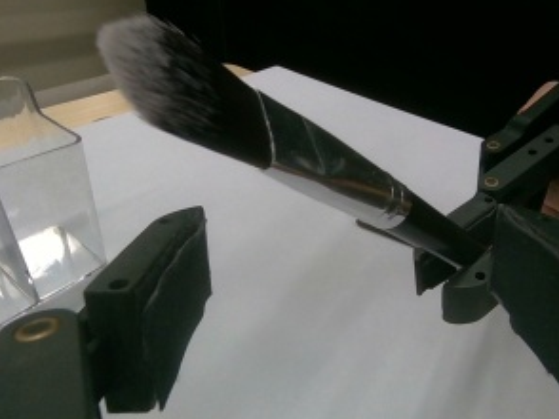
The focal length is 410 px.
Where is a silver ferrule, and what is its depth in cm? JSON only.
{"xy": [316, 164], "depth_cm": 6.8}
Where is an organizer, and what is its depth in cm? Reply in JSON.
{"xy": [6, 239], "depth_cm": 18.9}
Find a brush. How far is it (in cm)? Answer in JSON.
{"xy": [187, 96], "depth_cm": 4.8}
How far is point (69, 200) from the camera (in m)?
0.208
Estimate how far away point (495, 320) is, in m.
0.252
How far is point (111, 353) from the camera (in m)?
0.063
